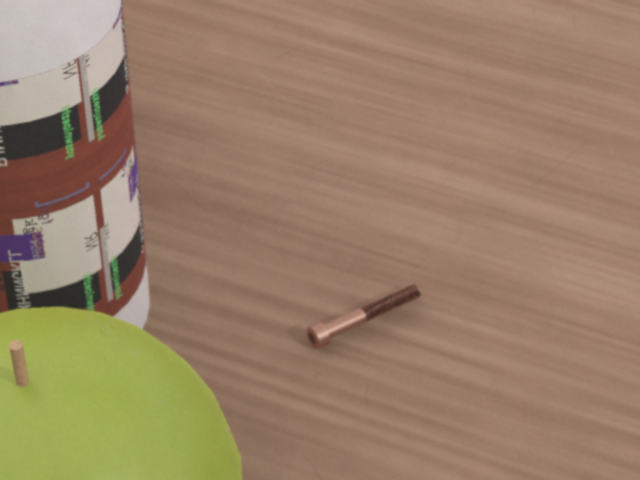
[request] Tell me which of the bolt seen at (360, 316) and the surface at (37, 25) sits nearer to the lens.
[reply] The surface at (37, 25).
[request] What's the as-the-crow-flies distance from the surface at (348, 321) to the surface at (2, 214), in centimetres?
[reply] About 9.6 cm.
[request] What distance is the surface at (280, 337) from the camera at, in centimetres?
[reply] About 41.1 cm.
